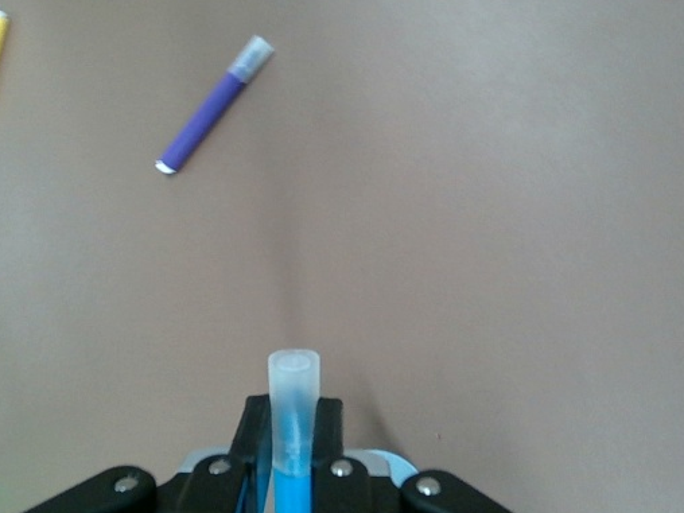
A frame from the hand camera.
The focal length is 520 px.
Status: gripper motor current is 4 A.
(1) Say whether the surface at <630, 292> is located less than 700 mm from the camera that shot this. True or false?
Solution: true
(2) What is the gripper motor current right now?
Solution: 4 A
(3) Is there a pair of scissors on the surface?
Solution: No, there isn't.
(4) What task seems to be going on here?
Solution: A gripper seems to be picking up or moving markers on a plain surface.
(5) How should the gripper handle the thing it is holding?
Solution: Keep a firm but gentle grip around it so it doesn't slip or get crushed.
